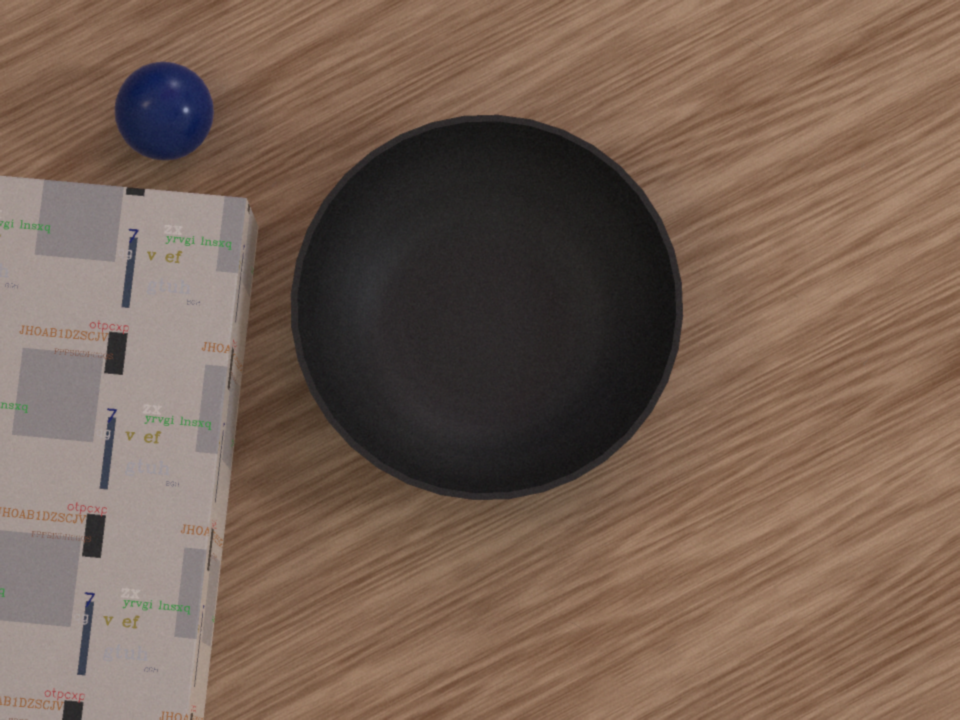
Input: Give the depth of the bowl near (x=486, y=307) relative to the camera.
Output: roughly 1159 millimeters
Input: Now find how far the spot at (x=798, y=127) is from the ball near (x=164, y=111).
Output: roughly 286 millimeters
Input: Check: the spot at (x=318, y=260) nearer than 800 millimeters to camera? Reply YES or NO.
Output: NO
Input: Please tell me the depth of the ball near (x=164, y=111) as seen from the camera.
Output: roughly 1135 millimeters
